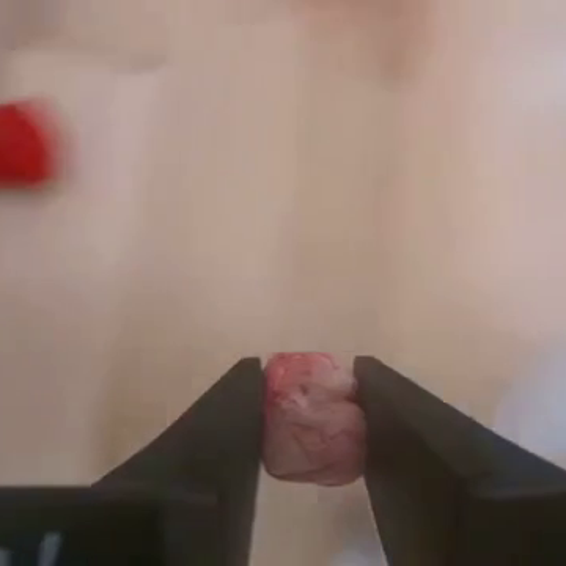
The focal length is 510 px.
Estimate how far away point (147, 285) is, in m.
0.16
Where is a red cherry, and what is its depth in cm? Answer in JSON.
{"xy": [10, 143], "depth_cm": 14.5}
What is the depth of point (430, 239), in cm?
19.3
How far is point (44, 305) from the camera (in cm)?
15.1
